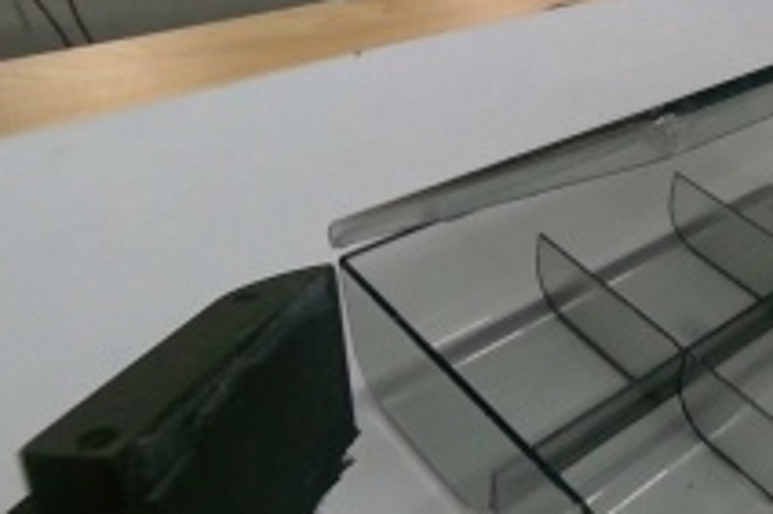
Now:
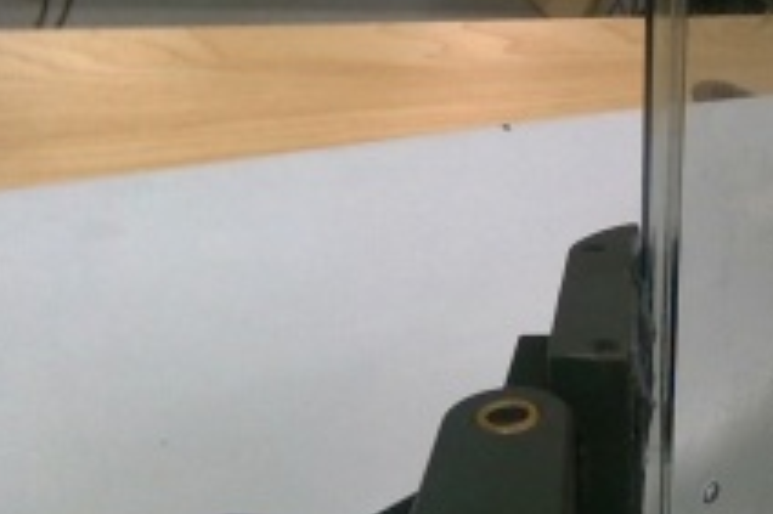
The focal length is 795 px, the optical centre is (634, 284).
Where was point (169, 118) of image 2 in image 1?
[118, 96]
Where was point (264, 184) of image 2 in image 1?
[172, 113]
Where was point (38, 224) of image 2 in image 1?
[22, 153]
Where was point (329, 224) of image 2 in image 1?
[218, 128]
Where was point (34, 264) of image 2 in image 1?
[22, 173]
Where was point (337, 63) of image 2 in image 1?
[243, 42]
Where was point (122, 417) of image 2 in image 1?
[80, 240]
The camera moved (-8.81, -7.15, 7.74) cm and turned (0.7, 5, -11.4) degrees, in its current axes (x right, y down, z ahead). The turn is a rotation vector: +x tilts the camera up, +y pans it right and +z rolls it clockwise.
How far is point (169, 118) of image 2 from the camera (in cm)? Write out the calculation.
In image 1: (118, 96)
Lens distortion: small
With the camera's turn undone = (118, 96) rotated by (-0.7, -5, 11.4) degrees = (66, -16)
Parallax in y = -16 − 118 = -134 px
Pixels from centre = -16 − 284 = -300 px
Depth = (focal length × move down − pixels from centre × move ahead) ÷ parallax = (795 × (-7.15) − (-300) × 7.74) ÷ (-134) = (-5684.25 − (-2322)) ÷ (-134) = -3362.25 ÷ (-134) = 25.1 cm
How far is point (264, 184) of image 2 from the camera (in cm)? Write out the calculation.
In image 1: (172, 113)
Lens distortion: small
With the camera's turn undone = (172, 113) rotated by (-0.7, -5, 11.4) degrees = (122, 14)
Parallax in y = 14 − 184 = -170 px
Pixels from centre = 14 − 284 = -270 px
Depth = (focal length × move down − pixels from centre × move ahead) ÷ parallax = (795 × (-7.15) − (-270) × 7.74) ÷ (-170) = (-5684.25 − (-2089.8)) ÷ (-170) = -3594.45 ÷ (-170) = 21.1 cm
